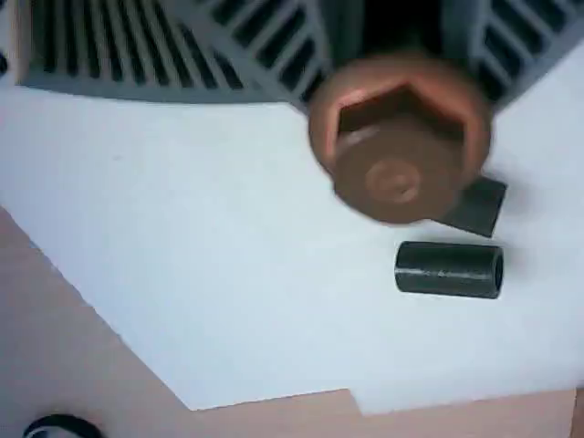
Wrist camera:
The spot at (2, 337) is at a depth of 8.3 inches.
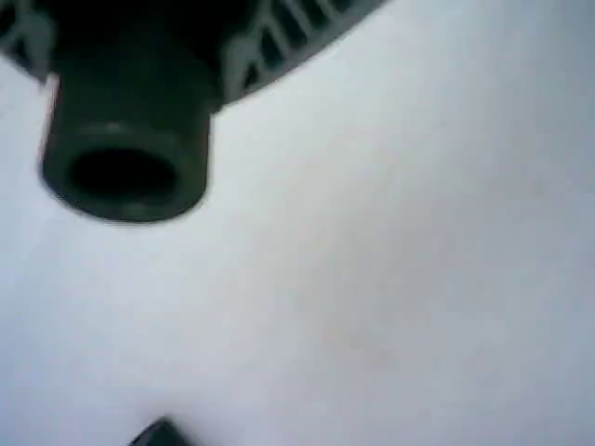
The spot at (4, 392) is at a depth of 8.8 inches.
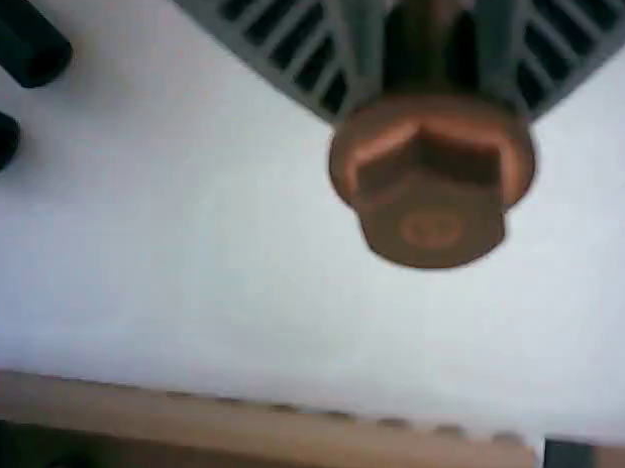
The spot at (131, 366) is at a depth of 10.6 inches.
